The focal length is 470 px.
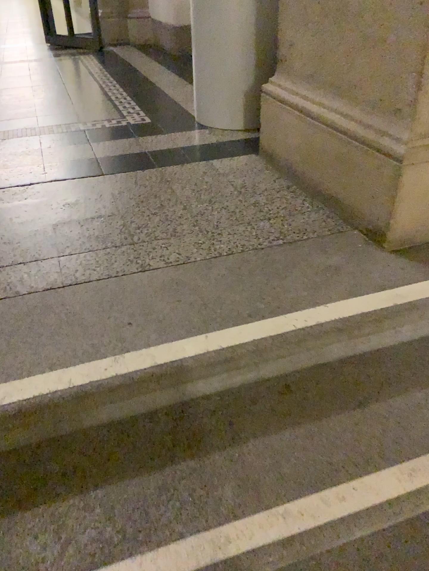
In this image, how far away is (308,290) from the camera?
112 centimetres

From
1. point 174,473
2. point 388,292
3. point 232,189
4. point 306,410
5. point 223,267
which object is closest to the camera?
point 174,473

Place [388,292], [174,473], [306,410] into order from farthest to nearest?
[388,292] → [306,410] → [174,473]

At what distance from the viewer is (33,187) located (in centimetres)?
171

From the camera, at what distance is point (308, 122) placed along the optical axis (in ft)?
4.84

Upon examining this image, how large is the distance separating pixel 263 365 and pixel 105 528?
17.7 inches

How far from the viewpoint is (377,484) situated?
0.86 metres

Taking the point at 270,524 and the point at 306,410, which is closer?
the point at 270,524

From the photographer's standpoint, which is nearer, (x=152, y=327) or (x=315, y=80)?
(x=152, y=327)

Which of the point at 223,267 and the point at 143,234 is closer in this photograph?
the point at 223,267

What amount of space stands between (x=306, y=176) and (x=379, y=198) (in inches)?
15.6

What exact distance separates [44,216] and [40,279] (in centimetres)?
38

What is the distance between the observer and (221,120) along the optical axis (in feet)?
7.07

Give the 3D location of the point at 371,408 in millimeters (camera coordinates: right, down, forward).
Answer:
(335, 275, 1012)

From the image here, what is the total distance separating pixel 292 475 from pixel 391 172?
74cm

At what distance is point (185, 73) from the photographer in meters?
3.70

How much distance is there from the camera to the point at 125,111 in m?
2.63

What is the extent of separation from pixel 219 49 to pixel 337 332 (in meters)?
1.50

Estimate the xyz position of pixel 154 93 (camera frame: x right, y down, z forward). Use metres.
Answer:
(-0.38, -1.18, 3.00)

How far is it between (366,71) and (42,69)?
11.0 ft

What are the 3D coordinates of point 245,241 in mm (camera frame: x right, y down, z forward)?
(90, -108, 1333)

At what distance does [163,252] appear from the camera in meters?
1.28

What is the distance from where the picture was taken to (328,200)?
1469 millimetres
